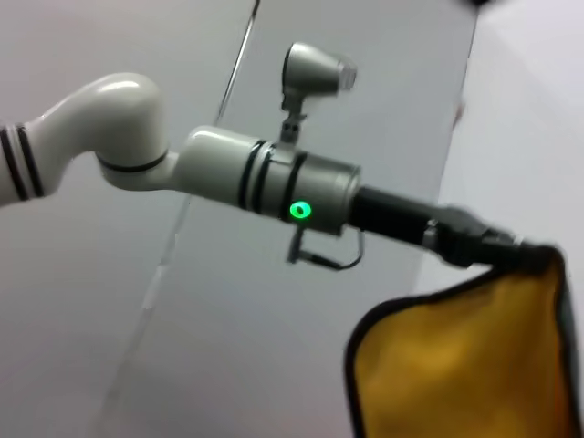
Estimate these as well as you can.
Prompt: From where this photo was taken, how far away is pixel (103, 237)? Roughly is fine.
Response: Measured from the camera, pixel (103, 237) is 72 centimetres away.

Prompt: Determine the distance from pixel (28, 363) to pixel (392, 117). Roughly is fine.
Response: The vector from pixel (28, 363) to pixel (392, 117) has a length of 65 centimetres.

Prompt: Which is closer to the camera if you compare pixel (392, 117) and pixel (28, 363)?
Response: Between pixel (392, 117) and pixel (28, 363), the one that comes first in depth is pixel (28, 363).

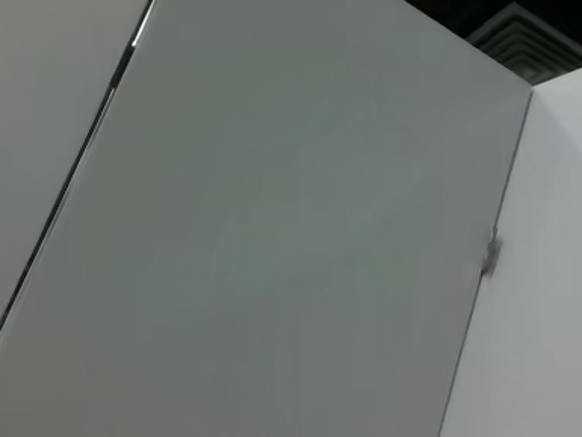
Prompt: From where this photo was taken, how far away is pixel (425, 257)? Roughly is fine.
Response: Measured from the camera, pixel (425, 257) is 88 centimetres away.

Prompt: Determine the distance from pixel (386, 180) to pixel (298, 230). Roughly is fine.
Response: The vector from pixel (386, 180) to pixel (298, 230) has a length of 11 centimetres.

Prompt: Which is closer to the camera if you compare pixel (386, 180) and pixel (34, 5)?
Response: Between pixel (386, 180) and pixel (34, 5), the one that comes first in depth is pixel (34, 5).

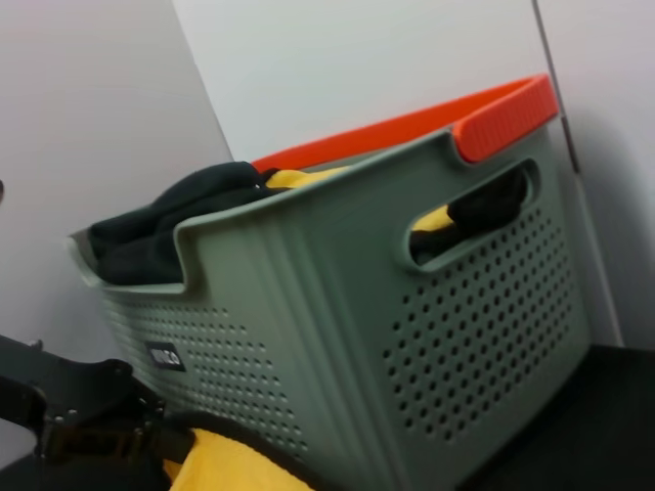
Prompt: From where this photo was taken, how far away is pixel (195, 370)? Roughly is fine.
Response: Measured from the camera, pixel (195, 370) is 39 centimetres away.

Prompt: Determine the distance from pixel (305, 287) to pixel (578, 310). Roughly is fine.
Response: The vector from pixel (305, 287) to pixel (578, 310) has a length of 21 centimetres.

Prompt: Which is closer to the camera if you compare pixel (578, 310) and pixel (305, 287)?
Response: Between pixel (578, 310) and pixel (305, 287), the one that comes first in depth is pixel (305, 287).

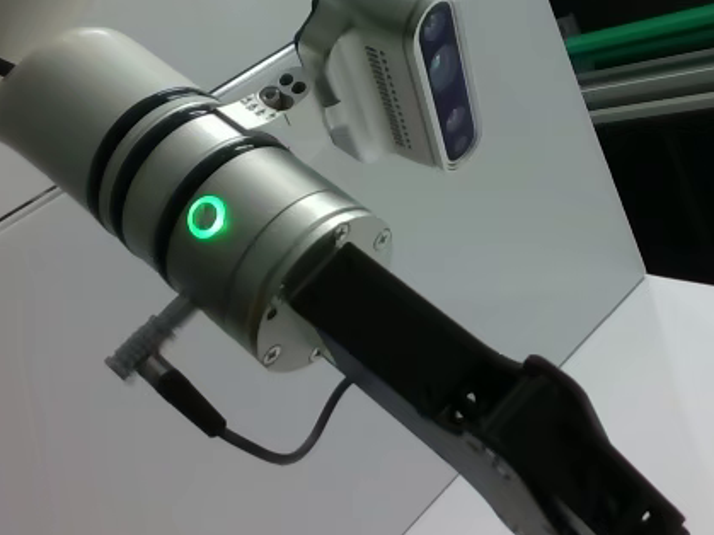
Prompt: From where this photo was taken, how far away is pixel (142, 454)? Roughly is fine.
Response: Measured from the camera, pixel (142, 454) is 76 centimetres away.

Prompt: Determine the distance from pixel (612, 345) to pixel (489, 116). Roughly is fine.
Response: The vector from pixel (612, 345) to pixel (489, 116) has a length of 26 centimetres.

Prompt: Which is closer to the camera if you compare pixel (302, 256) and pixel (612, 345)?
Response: Between pixel (302, 256) and pixel (612, 345), the one that comes first in depth is pixel (302, 256).

